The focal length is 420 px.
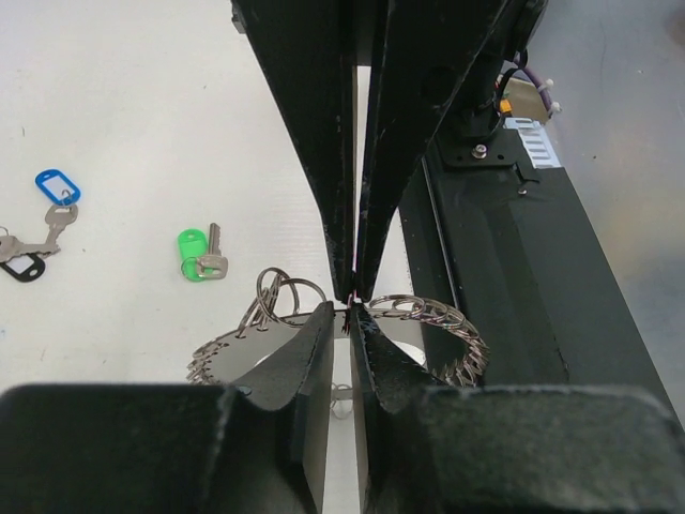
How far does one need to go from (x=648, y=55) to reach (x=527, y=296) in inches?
15.66

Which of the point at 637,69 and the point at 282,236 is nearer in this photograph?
the point at 282,236

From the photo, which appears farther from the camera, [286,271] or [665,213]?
[665,213]

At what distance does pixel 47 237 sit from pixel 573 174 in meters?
0.467

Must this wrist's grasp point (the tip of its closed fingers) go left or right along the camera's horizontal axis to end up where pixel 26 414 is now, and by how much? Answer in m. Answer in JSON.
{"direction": "left", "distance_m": 0.023}

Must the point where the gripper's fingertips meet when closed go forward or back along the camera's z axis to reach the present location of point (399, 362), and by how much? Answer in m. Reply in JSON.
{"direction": "back", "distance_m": 0.057}

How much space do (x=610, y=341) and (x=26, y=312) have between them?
0.433m

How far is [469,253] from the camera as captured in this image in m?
0.348

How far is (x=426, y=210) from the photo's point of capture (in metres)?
0.379

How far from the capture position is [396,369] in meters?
0.087

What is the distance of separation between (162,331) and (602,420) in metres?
0.312

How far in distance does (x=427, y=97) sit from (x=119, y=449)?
0.083 metres

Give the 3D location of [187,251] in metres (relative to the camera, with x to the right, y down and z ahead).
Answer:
(-0.125, -0.010, 0.332)

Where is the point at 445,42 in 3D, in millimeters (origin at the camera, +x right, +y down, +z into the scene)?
(19, -42, 78)

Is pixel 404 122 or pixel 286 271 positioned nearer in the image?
pixel 404 122

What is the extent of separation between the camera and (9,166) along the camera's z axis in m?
0.370

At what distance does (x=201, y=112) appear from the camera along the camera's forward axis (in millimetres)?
417

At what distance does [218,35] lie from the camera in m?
0.484

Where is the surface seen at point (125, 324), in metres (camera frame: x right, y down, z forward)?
(-0.159, 0.045, 0.303)

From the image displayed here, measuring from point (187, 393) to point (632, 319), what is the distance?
0.372 meters

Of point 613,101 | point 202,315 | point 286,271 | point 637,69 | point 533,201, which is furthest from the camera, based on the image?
point 637,69

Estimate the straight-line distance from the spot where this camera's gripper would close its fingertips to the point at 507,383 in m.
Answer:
0.197

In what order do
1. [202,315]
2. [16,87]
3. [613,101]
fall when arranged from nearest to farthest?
[202,315], [16,87], [613,101]

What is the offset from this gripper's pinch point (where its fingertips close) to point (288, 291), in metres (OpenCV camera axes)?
(-0.042, 0.005, 0.174)

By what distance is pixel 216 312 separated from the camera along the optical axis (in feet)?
1.022

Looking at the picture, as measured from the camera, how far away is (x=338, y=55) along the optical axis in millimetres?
83

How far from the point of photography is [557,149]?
0.415m
